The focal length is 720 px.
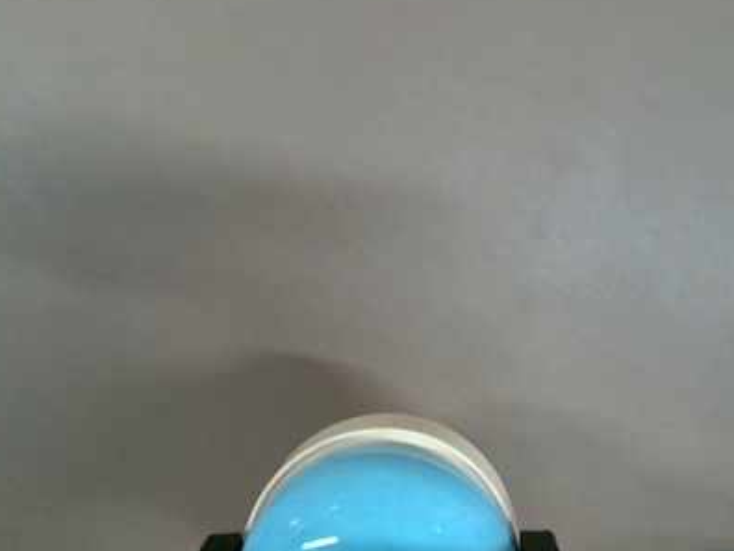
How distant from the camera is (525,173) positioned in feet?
0.72

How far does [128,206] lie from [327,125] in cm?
6.5

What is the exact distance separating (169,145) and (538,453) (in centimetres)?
15.0

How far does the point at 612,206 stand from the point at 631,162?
0.01m

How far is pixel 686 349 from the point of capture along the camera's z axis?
0.730 feet

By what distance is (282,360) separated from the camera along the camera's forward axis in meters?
0.23

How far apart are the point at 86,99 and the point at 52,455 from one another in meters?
0.11

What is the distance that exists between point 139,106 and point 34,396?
95 mm

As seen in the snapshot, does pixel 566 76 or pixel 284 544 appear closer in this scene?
pixel 284 544

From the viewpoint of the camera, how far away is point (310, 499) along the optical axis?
13.6cm

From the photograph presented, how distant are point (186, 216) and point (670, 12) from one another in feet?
0.53

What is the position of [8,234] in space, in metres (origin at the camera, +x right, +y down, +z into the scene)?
(-0.108, -0.012, 0.227)

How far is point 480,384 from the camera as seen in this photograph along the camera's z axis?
22.5cm

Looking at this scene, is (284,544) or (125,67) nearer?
(284,544)

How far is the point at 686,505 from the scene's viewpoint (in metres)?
0.23

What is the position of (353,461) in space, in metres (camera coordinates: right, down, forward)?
(-0.003, 0.037, 0.142)

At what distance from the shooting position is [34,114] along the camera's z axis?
224 mm

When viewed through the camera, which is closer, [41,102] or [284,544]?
[284,544]

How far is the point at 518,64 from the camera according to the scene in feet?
0.71

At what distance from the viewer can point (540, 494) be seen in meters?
0.23

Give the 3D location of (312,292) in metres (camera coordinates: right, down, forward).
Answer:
(-0.016, 0.005, 0.225)
